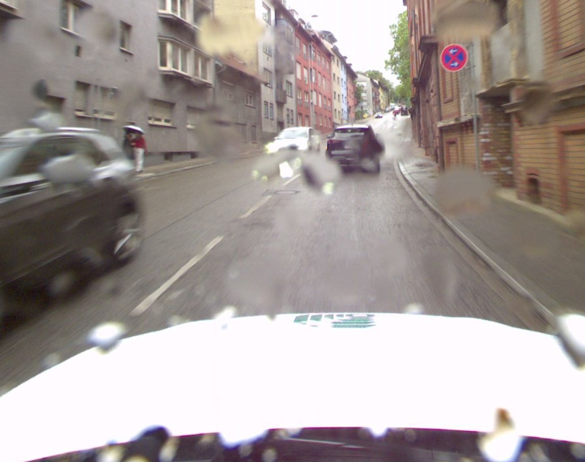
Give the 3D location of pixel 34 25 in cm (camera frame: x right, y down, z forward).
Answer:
(-774, -607, 1457)

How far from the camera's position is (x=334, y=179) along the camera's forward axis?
15365 millimetres

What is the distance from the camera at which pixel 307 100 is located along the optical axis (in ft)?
184

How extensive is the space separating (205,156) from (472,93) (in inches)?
815

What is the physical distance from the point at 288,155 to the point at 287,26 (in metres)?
24.3

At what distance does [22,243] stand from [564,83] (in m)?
6.68

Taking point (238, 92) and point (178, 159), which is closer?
point (178, 159)

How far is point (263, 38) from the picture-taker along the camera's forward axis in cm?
3901

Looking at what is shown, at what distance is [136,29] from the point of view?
20505 mm

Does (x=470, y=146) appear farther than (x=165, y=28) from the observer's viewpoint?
No

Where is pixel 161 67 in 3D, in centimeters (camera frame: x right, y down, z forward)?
(-617, -762, 2298)

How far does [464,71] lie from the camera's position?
1020 centimetres

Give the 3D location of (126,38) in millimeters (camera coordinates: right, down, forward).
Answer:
(-6966, -7974, 20294)

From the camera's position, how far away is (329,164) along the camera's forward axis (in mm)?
15881

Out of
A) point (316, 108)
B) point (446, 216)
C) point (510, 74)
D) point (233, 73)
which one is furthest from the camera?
point (316, 108)

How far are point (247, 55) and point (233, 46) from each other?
1394mm

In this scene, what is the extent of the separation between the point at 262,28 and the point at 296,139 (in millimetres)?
19636

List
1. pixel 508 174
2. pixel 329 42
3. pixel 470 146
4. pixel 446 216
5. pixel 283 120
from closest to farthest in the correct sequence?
pixel 446 216 → pixel 508 174 → pixel 470 146 → pixel 283 120 → pixel 329 42

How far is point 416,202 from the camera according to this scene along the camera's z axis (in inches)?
392

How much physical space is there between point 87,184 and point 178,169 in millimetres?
16221

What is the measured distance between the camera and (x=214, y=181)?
1557cm

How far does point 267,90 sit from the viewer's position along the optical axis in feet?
132

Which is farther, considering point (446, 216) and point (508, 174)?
point (508, 174)
